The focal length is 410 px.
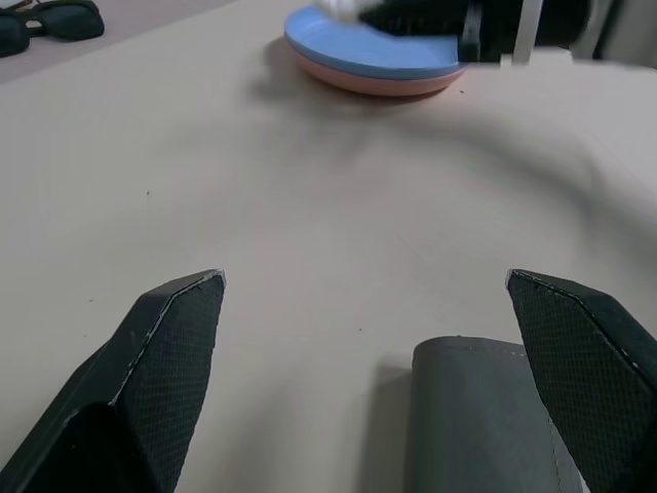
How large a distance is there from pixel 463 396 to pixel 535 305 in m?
0.080

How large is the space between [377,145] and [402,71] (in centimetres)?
7.1

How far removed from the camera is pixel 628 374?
6.0 cm

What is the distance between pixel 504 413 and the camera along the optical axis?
15.0 cm

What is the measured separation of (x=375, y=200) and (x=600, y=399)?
0.694 ft

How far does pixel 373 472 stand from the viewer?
160 mm

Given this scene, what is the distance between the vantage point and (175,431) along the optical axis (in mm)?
69

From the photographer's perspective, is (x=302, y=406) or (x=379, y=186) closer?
(x=302, y=406)

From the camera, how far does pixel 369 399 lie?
17.9 centimetres

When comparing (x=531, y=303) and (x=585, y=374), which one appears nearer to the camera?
(x=585, y=374)

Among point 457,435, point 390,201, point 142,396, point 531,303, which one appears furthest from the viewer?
point 390,201

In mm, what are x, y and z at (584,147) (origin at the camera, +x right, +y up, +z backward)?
(212, 84, -332)

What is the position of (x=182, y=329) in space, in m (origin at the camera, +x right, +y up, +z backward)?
(-0.027, -0.015, -0.075)

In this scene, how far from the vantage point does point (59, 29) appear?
1.371ft

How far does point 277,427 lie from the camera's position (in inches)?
6.45

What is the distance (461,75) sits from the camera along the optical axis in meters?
0.364

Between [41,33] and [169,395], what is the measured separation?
525 mm

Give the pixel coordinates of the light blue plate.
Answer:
(359, 52)

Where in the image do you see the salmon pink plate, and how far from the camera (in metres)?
(382, 84), 0.337 metres
